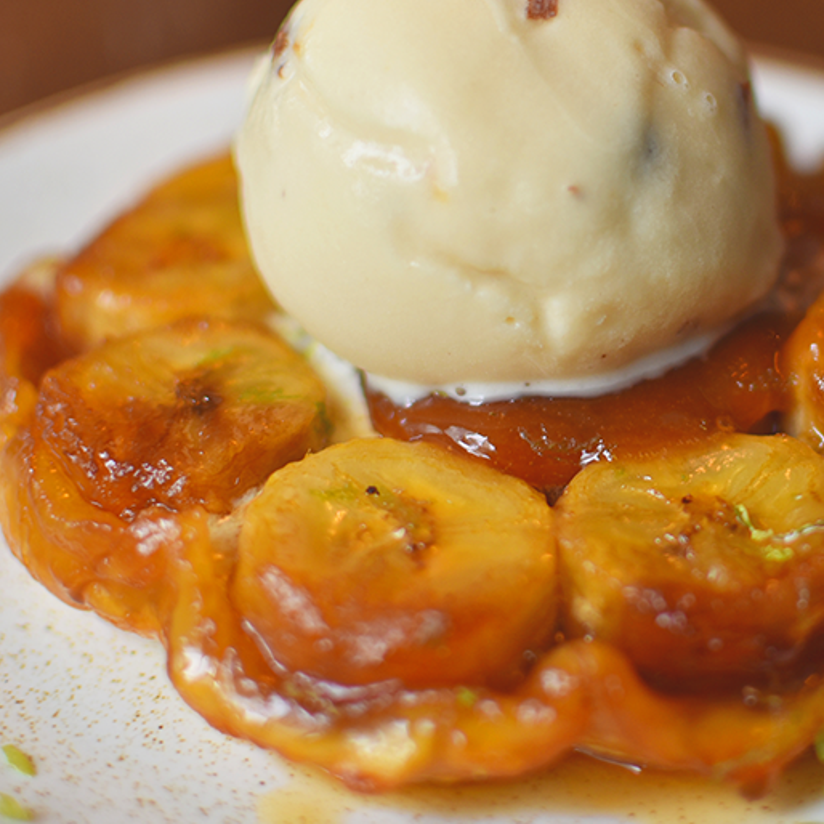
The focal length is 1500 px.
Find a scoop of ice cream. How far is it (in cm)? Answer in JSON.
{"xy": [504, 157], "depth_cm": 15.3}
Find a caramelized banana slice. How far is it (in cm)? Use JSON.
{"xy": [715, 557], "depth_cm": 14.3}
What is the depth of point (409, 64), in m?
0.154
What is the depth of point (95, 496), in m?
0.156
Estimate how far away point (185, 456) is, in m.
0.157
